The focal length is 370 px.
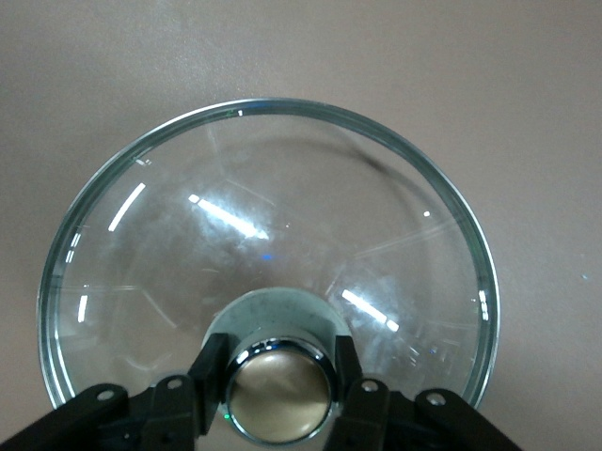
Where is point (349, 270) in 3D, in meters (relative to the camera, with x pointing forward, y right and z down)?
(0.220, 0.027, 0.024)

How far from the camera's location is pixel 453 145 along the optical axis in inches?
9.13

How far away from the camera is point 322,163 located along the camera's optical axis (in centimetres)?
21.2

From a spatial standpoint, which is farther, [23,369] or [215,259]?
[23,369]

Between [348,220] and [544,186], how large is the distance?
13.5 centimetres

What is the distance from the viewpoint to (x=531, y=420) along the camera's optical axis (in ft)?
0.835

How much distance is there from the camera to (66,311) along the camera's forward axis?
20.7 centimetres

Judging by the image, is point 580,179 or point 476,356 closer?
point 476,356

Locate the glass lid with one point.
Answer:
(263, 255)

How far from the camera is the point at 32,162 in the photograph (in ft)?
0.732

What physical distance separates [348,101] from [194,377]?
0.178 m

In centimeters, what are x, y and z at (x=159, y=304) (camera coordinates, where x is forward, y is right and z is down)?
(22.1, -8.8, 4.6)

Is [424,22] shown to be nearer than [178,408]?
No

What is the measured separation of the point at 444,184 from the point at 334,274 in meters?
0.081

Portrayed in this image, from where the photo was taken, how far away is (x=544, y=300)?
24.5cm

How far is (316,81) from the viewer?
224 mm

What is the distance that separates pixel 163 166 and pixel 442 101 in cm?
17.5

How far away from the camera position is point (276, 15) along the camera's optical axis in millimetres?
219
